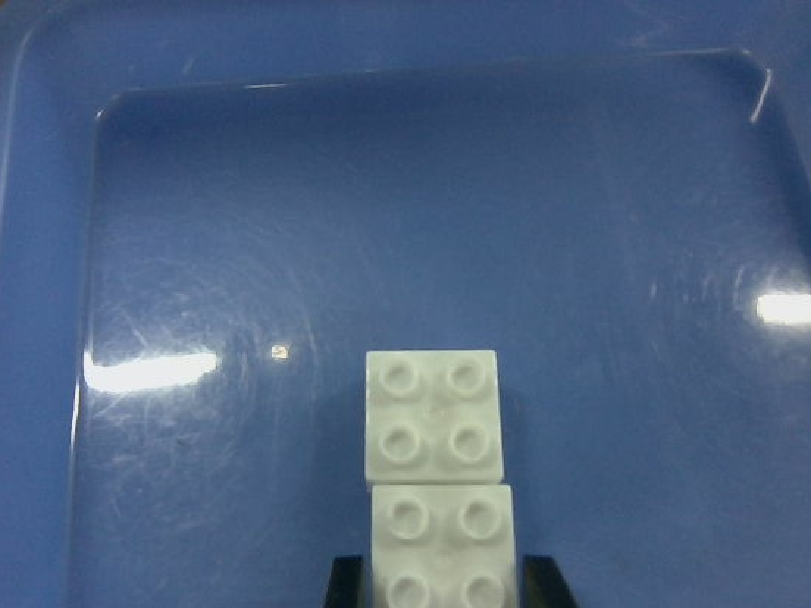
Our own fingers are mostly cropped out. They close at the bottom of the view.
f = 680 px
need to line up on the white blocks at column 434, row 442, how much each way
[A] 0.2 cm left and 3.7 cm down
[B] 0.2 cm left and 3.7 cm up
B
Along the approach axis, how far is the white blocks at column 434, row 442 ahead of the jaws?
0.5 cm
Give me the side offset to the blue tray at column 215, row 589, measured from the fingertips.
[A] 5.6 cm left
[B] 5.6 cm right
A
